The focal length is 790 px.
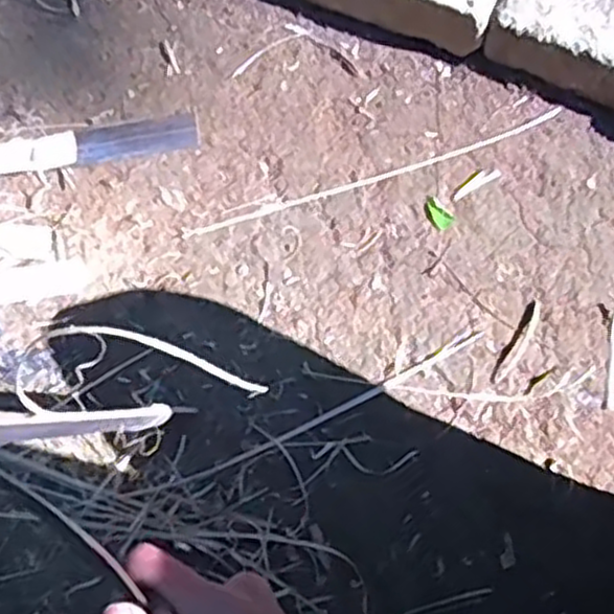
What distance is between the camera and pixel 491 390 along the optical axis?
0.685 metres

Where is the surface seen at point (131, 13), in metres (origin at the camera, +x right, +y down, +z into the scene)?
(-0.176, -0.297, 0.823)

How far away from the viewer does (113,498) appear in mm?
664

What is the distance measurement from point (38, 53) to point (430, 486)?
57.2cm

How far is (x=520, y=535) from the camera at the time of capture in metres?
0.641

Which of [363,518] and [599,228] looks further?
[599,228]

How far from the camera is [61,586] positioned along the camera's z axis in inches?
25.65

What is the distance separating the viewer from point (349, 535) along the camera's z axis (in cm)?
64.8

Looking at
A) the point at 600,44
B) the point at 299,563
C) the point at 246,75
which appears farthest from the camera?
the point at 246,75

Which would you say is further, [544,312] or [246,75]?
[246,75]

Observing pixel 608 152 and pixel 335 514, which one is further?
pixel 608 152

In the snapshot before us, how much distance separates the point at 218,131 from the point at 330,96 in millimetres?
115

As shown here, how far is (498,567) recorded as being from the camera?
633 mm

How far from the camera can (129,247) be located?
2.460 feet

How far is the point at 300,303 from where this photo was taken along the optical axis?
0.723 m

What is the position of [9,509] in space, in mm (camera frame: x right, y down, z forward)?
(-245, 169, 668)

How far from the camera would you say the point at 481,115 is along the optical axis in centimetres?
76.9

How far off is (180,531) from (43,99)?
1.454 feet

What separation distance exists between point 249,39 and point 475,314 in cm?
36.2

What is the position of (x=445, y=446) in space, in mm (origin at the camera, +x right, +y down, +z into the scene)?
(119, 120, 668)

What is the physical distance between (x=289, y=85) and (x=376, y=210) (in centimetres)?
15.9

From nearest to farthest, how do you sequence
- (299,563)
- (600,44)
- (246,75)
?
(299,563) < (600,44) < (246,75)

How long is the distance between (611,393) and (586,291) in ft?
0.319
